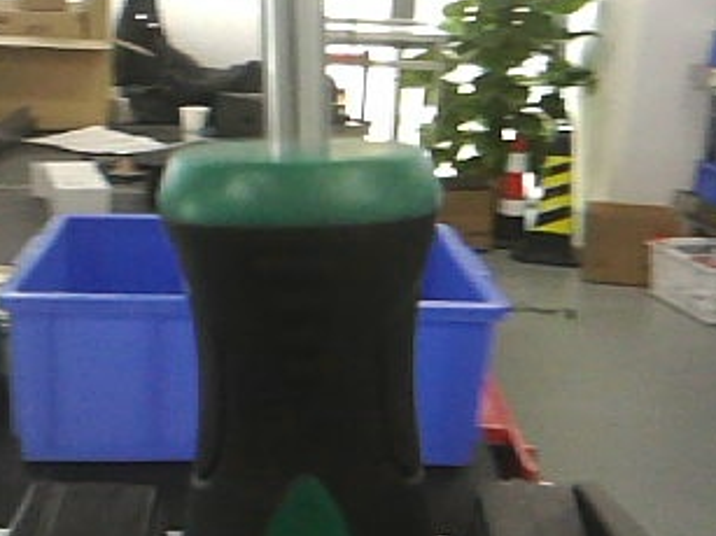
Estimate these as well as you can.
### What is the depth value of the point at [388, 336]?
Approx. 10.3 centimeters.

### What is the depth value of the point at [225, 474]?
Approx. 10.1 centimeters.

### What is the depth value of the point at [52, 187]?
Approx. 199.1 centimeters.

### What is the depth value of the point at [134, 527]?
Approx. 9.9 centimeters.

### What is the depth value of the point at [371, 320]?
Approx. 10.1 centimeters.

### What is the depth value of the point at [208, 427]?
Approx. 11.8 centimeters.

